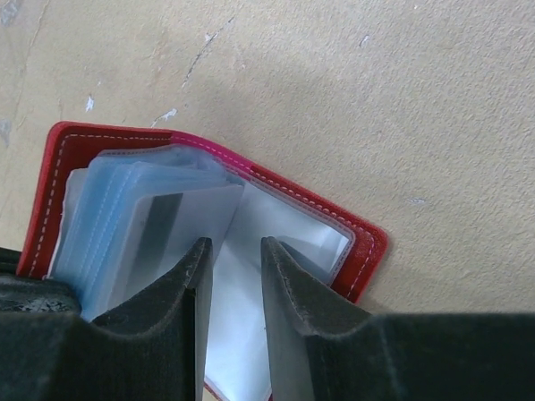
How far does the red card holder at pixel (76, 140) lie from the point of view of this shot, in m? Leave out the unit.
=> 0.11
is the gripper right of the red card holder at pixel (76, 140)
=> Yes.
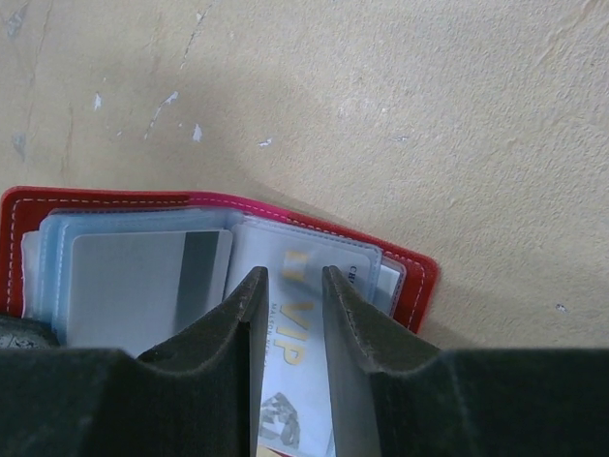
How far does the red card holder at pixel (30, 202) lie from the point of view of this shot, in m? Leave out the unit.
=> 0.12
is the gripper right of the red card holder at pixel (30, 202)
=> Yes.
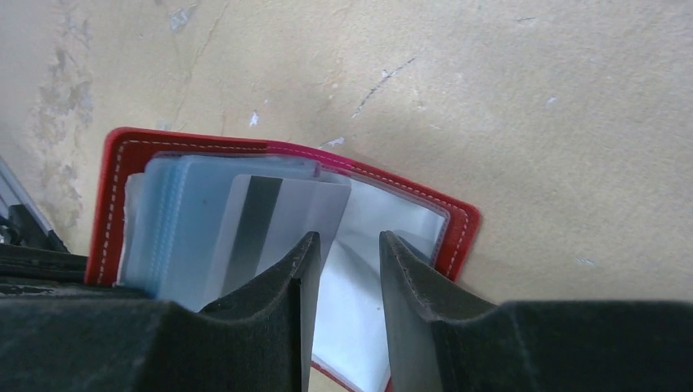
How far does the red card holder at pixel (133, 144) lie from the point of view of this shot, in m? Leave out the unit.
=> 0.10
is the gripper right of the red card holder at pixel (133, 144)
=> Yes.
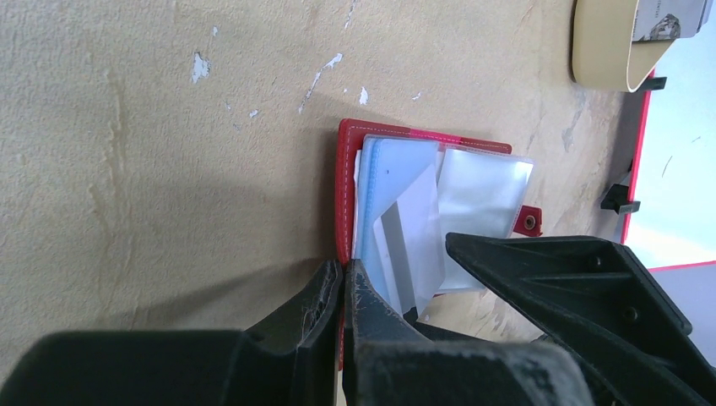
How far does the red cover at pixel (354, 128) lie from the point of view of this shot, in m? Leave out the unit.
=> 0.14
